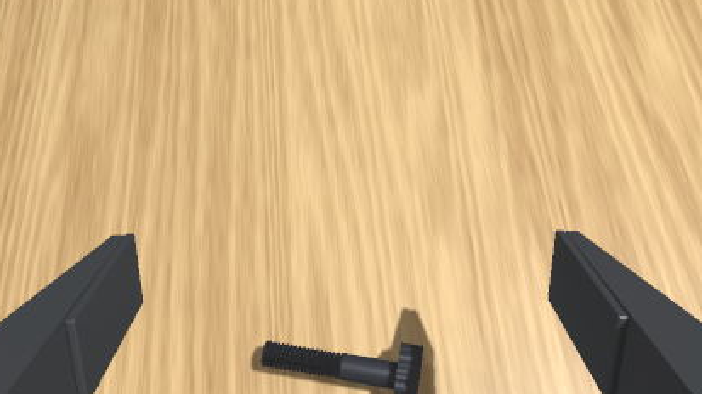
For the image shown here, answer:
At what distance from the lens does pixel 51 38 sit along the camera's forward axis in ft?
0.889

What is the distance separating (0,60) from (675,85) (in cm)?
26.1

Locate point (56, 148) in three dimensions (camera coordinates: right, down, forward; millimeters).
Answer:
(-110, -18, 247)

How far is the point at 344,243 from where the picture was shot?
224mm

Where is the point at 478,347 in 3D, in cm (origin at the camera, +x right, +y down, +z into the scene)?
(3.9, 4.6, 20.7)

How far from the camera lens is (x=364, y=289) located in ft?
0.712

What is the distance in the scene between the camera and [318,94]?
0.252 meters

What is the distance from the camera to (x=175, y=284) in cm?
22.1

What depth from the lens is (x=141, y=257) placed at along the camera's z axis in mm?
226

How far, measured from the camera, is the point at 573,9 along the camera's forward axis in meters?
0.264

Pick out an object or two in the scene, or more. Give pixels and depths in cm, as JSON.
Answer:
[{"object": "bolt", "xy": [354, 369], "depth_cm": 19.2}]

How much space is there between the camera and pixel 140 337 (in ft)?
0.700
